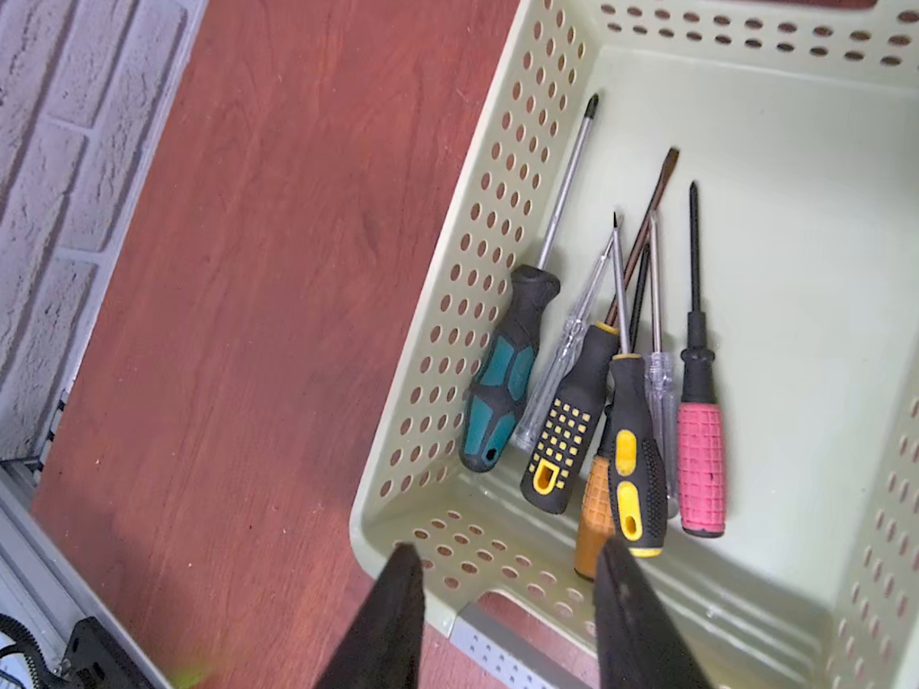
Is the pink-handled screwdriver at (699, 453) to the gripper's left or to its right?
Easy: right.
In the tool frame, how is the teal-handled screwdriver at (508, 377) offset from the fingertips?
Measured from the fingertips in the gripper's own frame, the teal-handled screwdriver at (508, 377) lies 8 millimeters left, 91 millimeters down and 174 millimeters forward.
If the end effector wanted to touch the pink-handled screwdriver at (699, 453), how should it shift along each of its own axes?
You'd move 83 millimeters right, 98 millimeters down and 130 millimeters forward.
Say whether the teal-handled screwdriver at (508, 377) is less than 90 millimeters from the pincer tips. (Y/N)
N.
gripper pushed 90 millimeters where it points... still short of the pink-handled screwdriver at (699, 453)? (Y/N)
Y.
